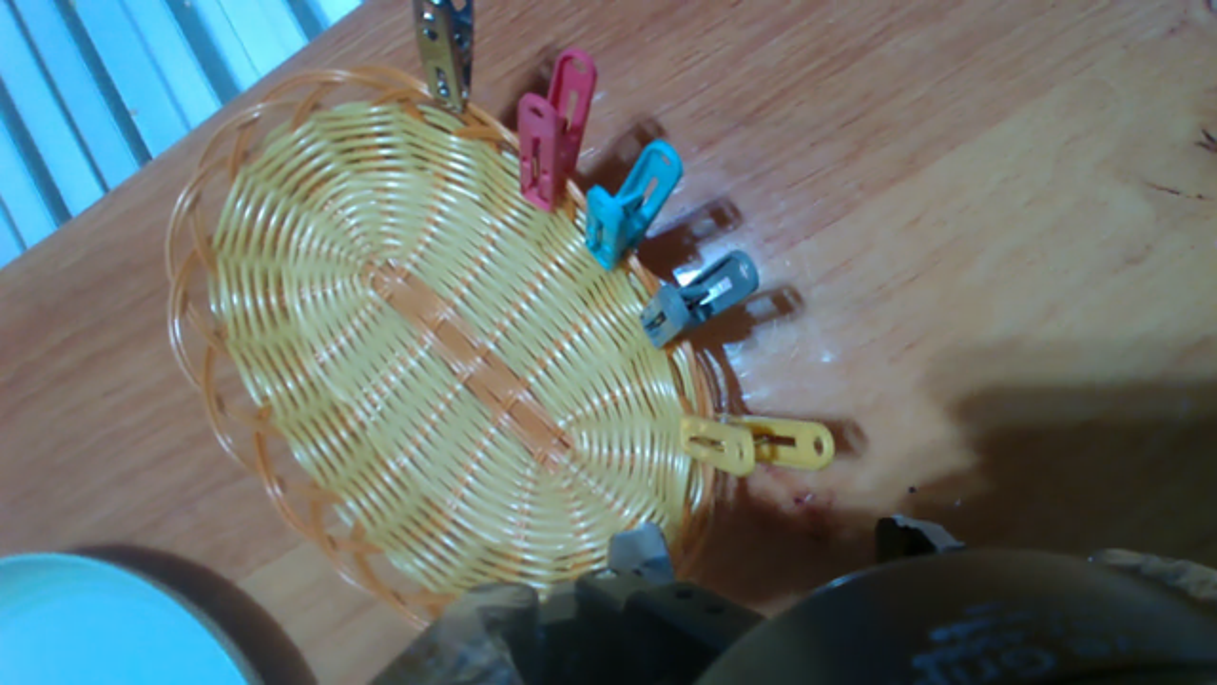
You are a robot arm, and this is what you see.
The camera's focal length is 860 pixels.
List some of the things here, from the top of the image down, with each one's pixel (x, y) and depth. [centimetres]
gray clothespin: [444, 31], 24.2 cm
pink clothespin: [550, 128], 23.8 cm
blue clothespin: [618, 223], 23.0 cm
blue clothespin: [674, 311], 22.2 cm
yellow wicker basket: [428, 371], 31.4 cm
yellow clothespin: [734, 446], 22.0 cm
light blue bowl: [65, 619], 35.2 cm

